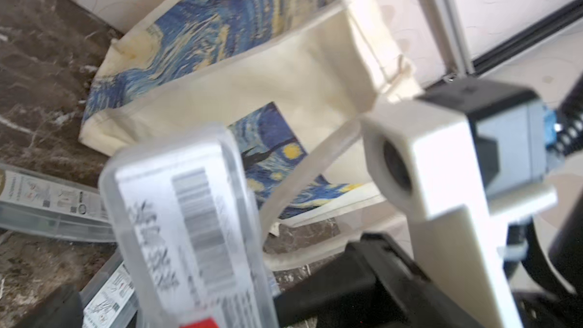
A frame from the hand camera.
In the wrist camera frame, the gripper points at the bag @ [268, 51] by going up.
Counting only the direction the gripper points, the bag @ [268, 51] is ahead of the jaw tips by 173 mm.
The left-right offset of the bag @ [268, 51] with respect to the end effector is 18 mm right.
